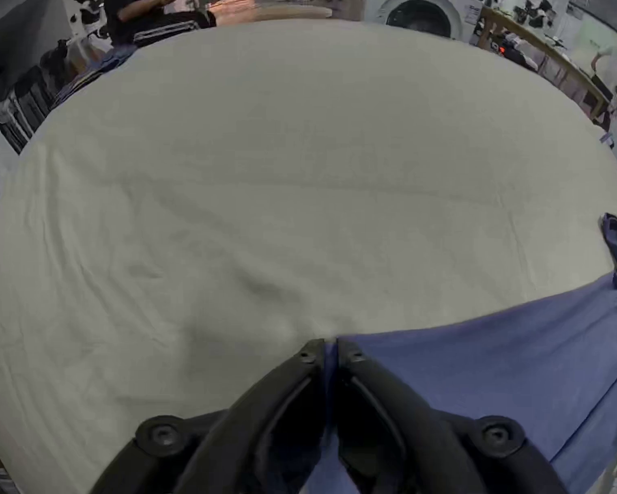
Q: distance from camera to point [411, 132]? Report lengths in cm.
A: 20.0
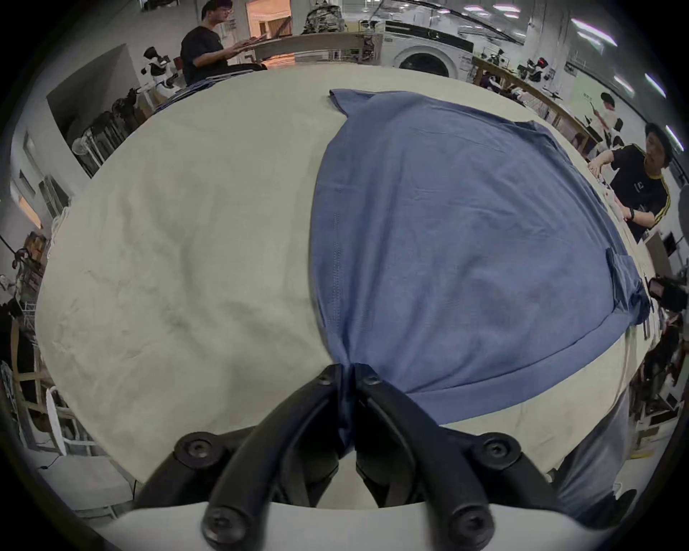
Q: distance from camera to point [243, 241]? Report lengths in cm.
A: 14.7
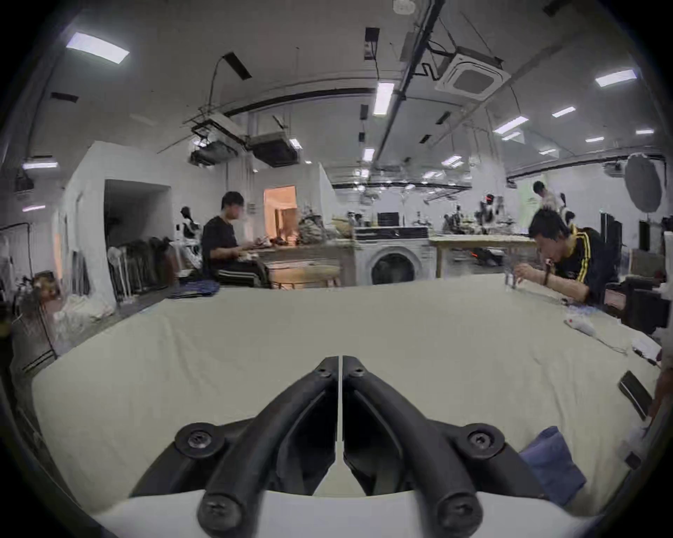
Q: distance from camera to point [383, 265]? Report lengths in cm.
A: 155.8
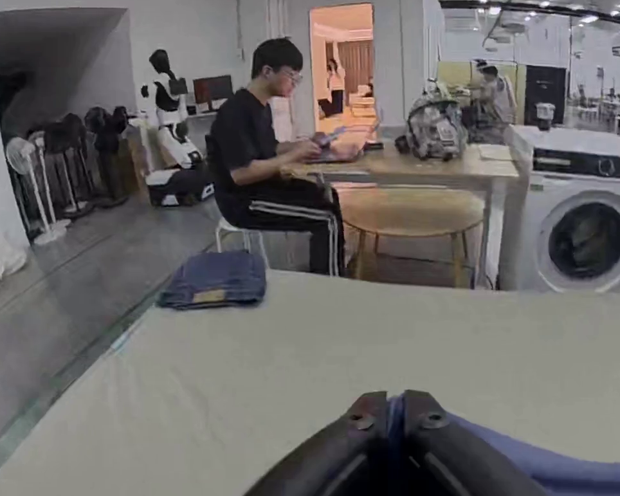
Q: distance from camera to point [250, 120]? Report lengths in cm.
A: 151.0
